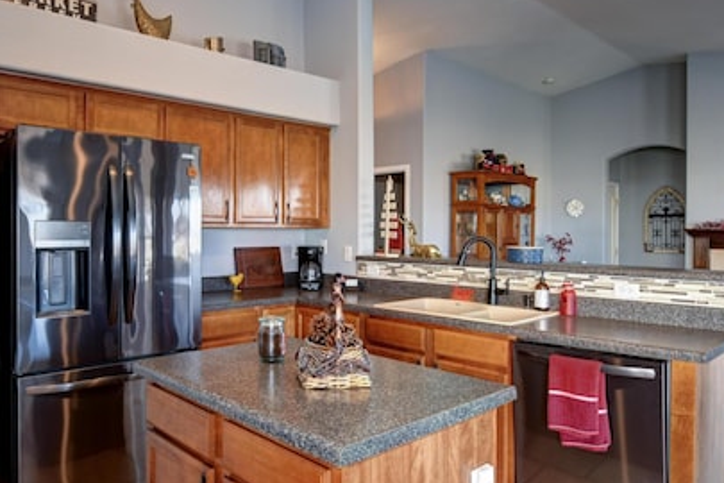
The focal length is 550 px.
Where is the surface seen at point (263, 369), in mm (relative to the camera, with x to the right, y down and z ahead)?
(-313, 397, 1726)

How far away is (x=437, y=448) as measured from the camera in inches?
55.8

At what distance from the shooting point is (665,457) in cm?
236

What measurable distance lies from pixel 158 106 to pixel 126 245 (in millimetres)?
1083

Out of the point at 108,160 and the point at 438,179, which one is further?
the point at 438,179

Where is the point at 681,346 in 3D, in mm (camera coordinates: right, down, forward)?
(1215, 397, 2367)

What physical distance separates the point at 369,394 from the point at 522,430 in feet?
4.84

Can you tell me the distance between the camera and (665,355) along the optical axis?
2315mm

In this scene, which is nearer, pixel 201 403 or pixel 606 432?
pixel 201 403

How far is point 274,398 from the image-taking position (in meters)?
1.44

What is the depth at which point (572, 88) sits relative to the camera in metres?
8.46

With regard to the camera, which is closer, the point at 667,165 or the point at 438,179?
the point at 438,179

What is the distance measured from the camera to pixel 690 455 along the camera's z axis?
232 cm

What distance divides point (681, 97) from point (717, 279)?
586 cm

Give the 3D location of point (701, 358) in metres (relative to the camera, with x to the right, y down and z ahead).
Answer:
(1.23, 0.42, 2.27)

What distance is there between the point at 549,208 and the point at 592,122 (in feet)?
4.45

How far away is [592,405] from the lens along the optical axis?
2433 mm

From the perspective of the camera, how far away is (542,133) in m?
8.72

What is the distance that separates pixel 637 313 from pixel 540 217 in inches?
234

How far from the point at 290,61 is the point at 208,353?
10.1ft

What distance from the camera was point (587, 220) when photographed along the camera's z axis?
8.50 metres

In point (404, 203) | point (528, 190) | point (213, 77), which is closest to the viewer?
point (213, 77)

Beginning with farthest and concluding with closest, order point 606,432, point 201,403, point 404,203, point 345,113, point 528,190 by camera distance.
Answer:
point 528,190, point 404,203, point 345,113, point 606,432, point 201,403
